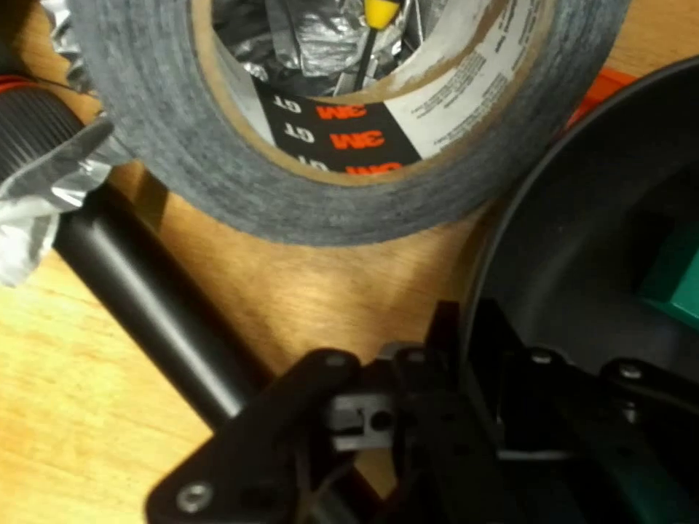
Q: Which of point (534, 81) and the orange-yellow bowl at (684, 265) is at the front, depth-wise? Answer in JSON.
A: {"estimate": null}
Q: How far apart are point (630, 134) and point (141, 485) in real space, point to point (centimeters)? Answer in JSON.
A: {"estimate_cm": 22.7}
Q: Which is the more distant of point (379, 416) and point (253, 51)? Answer in JSON.
A: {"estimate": "point (253, 51)"}
Q: Point to the bowl, then give the depth in centimeters. Answer in JSON.
A: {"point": [574, 239], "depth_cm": 18.8}
